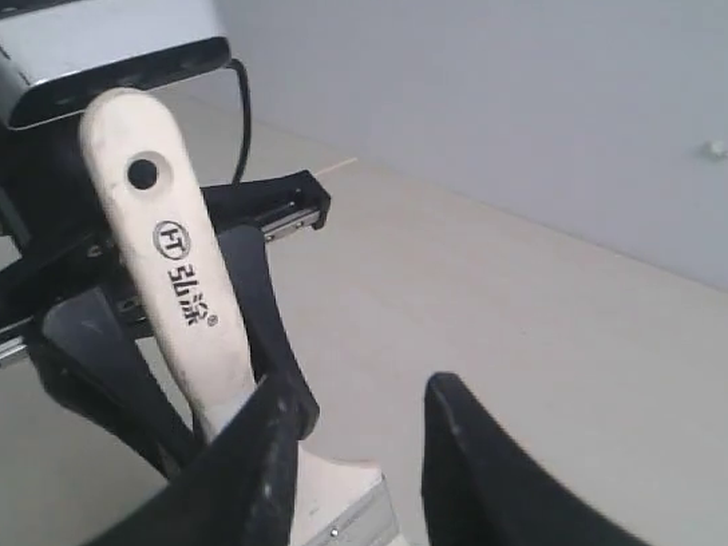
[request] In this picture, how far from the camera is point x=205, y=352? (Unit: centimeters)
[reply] 17.6
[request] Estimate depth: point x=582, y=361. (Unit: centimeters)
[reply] 52.7
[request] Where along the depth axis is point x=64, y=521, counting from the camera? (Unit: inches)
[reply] 18.4
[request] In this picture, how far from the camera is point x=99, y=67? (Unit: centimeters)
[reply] 18.1
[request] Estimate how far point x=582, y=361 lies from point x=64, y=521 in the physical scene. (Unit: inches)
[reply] 15.6
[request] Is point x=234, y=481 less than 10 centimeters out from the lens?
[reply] Yes
